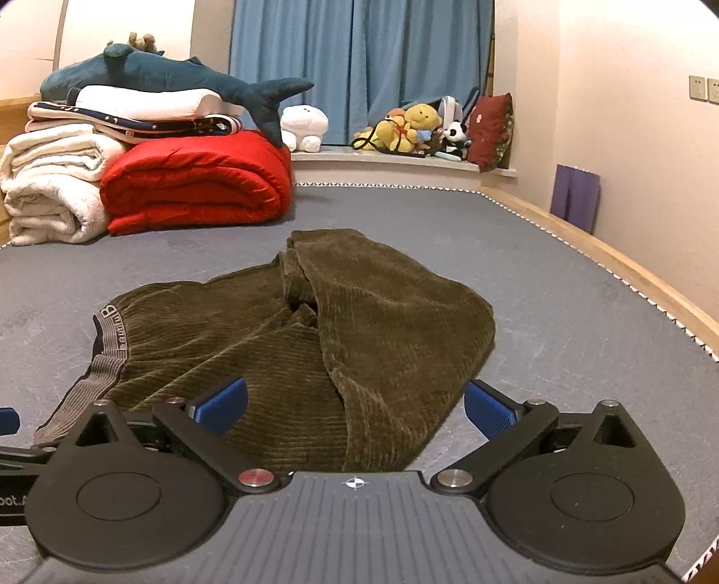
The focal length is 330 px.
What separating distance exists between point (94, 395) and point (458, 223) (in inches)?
37.53

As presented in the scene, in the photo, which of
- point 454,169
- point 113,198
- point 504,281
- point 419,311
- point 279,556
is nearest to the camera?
point 279,556

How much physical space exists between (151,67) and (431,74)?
1622 mm

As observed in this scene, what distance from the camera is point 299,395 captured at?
1.062ft

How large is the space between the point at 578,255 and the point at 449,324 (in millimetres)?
637

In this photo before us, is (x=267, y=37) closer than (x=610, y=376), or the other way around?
(x=610, y=376)

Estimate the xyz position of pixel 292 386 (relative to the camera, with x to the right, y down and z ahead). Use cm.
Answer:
(-6.8, 8.4, 33.1)

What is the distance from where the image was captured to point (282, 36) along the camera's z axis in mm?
1480

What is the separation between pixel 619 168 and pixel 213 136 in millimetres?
1430

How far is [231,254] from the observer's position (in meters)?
0.68

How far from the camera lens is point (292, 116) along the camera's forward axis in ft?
4.10

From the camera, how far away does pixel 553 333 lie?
45.4 centimetres

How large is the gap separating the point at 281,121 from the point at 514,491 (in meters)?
1.50

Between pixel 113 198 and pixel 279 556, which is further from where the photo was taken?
pixel 113 198

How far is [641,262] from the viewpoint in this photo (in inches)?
35.10

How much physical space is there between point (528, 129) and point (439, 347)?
1398 mm

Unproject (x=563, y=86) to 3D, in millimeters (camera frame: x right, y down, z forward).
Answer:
(967, -1029, 1117)

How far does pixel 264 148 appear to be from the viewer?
0.87 meters

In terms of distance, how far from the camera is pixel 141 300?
417 mm

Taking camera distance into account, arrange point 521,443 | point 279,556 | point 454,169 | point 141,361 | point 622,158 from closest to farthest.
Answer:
point 279,556
point 521,443
point 141,361
point 622,158
point 454,169

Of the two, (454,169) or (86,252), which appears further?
(454,169)

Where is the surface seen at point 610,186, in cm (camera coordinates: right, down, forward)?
(99.9, -46.9, 99.8)

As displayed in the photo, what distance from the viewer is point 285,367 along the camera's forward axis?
13.93 inches
